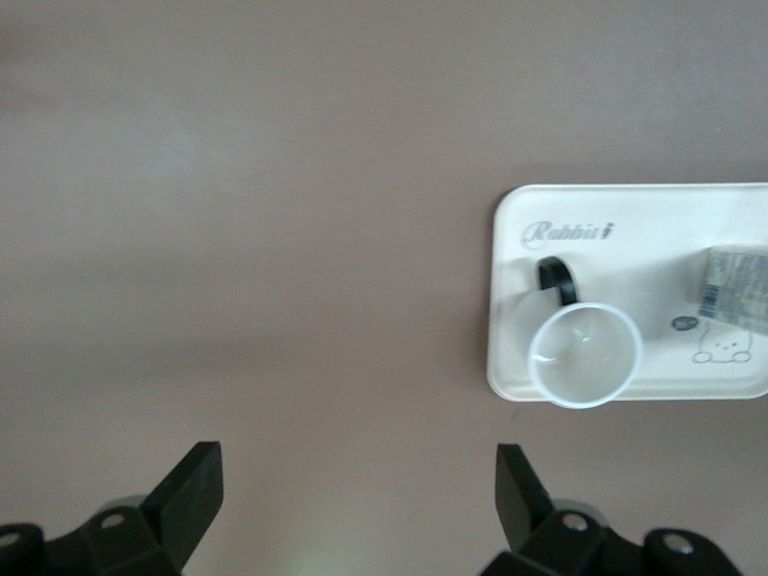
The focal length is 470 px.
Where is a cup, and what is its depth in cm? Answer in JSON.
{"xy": [582, 347], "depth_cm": 47.0}
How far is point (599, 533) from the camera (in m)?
0.101
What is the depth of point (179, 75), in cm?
41.2
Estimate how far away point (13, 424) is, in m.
0.497
